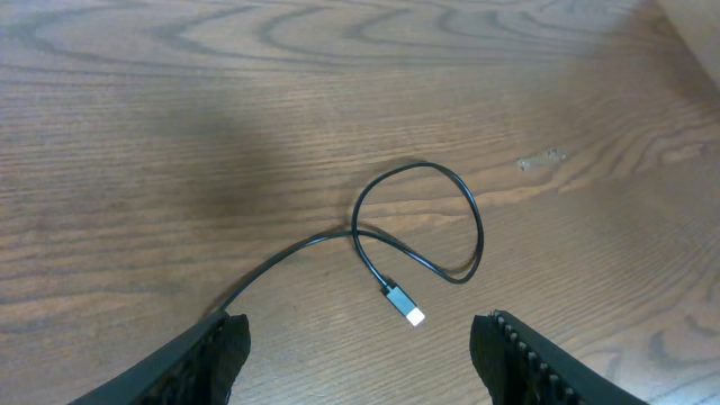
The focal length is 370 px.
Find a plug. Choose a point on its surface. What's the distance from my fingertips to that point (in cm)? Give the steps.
Where the fingertips would meet: pixel (359, 332), depth: about 9.5 cm
Plug: pixel (396, 294), depth: about 31.6 cm
Ahead = object depth - fingertip depth = 31.6 - 9.5 = 22.1 cm
Right of the fingertips: about 3.0 cm
Down from the fingertips: about 4.5 cm
Total distance = sqrt(ahead^2 + right^2 + down^2) = sqrt(22.1^2 + 3.0^2 + 4.5^2) = 22.8 cm
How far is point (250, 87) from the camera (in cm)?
35.9
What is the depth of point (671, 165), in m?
0.53
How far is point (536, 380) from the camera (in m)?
0.08
